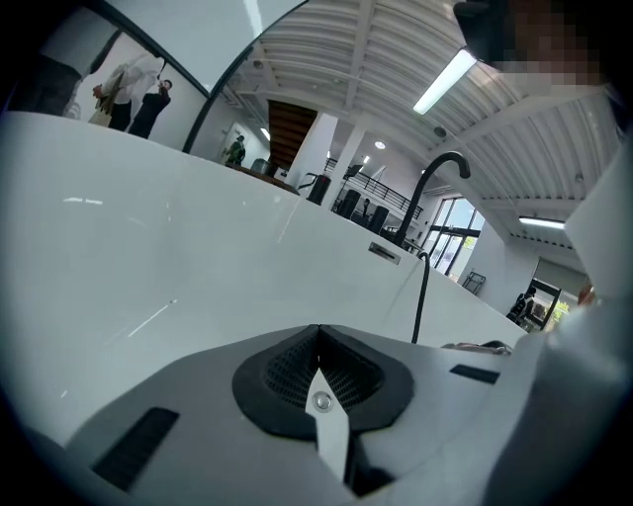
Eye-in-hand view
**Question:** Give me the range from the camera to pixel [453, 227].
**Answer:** 5332 millimetres

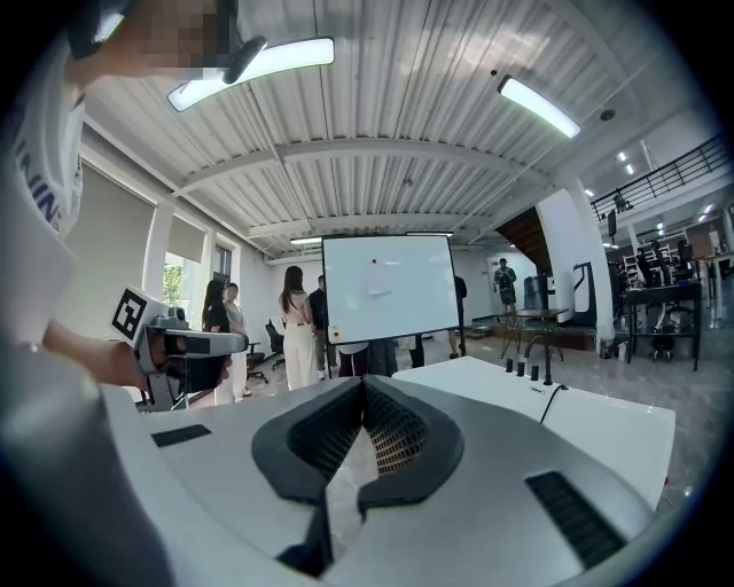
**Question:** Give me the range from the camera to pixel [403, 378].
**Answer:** 1185 millimetres

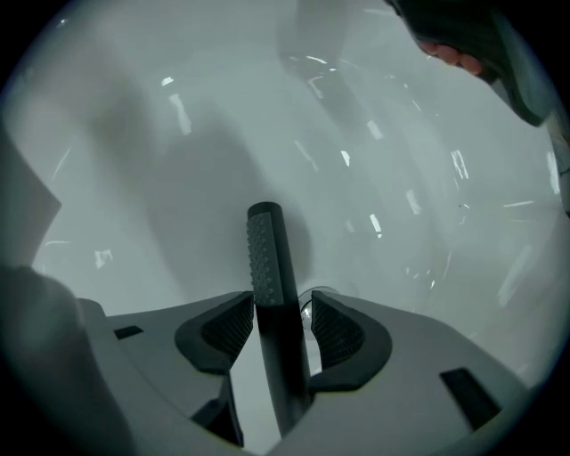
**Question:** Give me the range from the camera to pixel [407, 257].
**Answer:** 268 millimetres

